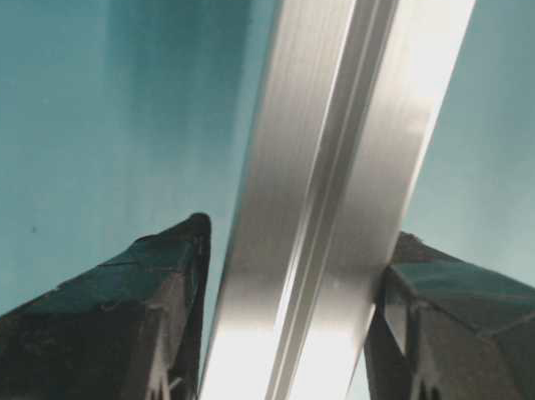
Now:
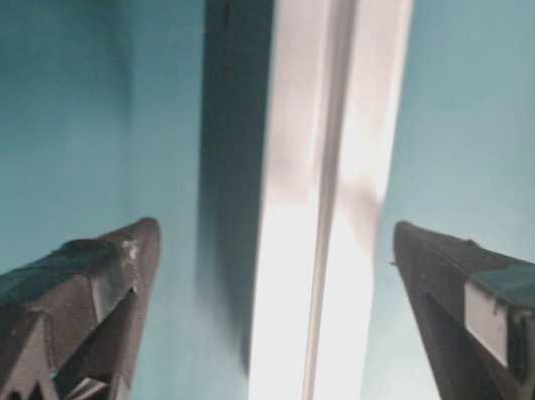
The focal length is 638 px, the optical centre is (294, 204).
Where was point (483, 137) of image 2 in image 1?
[488, 69]
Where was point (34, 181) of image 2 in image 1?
[86, 52]
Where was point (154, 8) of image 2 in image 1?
out of view
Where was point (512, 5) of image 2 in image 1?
out of view
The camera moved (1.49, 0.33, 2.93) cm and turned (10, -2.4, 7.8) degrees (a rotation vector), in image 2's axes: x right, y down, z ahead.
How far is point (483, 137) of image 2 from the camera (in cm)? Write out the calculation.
Same point in image 1: (488, 69)
Lens distortion: small
Corrected for the turn = (488, 69) rotated by (-10, 2.4, -7.8) degrees = (500, 155)
Disparity in y = 155 − 137 = 18 px
Pixels from centre = 155 − 204 = -49 px
Depth = (focal length × move down − pixels from centre × move ahead) / disparity = (638 × 0.33 − (-49) × 2.93) / 18 = (210.54 − (-143.57)) / 18 = 354.11 / 18 = 19.7 cm
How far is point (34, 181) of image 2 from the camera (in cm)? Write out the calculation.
Same point in image 1: (86, 52)
Lens distortion: small
Corrected for the turn = (86, 52) rotated by (-10, 2.4, -7.8) degrees = (109, 194)
Disparity in x = 109 − 34 = 75 px
Pixels from centre = 109 − 294 = -185 px
Depth = (focal length × move right − pixels from centre × move ahead) / disparity = (638 × 1.49 − (-185) × 2.93) / 75 = (950.62 − (-542.05)) / 75 = 1492.67 / 75 = 19.9 cm
